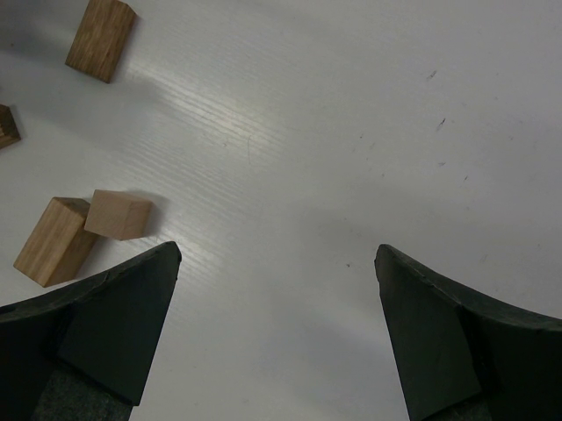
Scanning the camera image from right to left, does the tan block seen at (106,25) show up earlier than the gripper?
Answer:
no
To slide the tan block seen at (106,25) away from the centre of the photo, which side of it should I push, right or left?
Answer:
right
